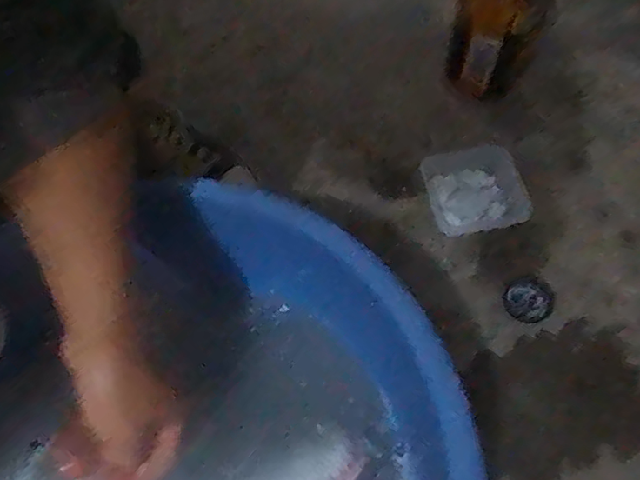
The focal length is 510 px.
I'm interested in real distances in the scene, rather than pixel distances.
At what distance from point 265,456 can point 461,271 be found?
0.24 metres

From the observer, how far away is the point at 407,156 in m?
0.53

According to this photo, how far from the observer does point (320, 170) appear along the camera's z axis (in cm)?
53.5

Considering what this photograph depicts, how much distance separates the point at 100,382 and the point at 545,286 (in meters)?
0.37

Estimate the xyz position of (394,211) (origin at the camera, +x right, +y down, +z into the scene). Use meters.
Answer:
(0.074, -0.028, 0.507)

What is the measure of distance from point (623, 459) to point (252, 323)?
1.013ft

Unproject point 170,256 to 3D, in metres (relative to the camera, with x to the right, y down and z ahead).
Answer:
(-0.121, 0.014, 0.410)

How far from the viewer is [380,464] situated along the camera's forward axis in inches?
13.68

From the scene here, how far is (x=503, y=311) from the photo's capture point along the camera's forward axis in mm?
450

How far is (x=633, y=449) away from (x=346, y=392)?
234 mm

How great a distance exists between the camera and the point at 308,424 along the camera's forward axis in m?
0.36

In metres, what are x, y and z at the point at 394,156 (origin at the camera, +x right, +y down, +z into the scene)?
(0.077, -0.086, 0.527)

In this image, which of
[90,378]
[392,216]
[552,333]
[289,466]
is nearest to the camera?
[90,378]

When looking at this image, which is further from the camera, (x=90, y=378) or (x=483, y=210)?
(x=483, y=210)

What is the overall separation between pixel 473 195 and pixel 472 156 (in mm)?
45

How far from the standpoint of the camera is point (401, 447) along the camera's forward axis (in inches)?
13.85

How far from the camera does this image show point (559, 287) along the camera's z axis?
17.64 inches

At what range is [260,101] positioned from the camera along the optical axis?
53.0 centimetres

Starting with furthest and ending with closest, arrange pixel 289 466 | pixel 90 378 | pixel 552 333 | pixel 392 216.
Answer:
pixel 392 216, pixel 552 333, pixel 289 466, pixel 90 378

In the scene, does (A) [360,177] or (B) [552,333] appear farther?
(A) [360,177]

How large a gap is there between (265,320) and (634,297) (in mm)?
330

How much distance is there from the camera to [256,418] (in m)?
0.37

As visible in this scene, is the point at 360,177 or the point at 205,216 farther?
the point at 360,177
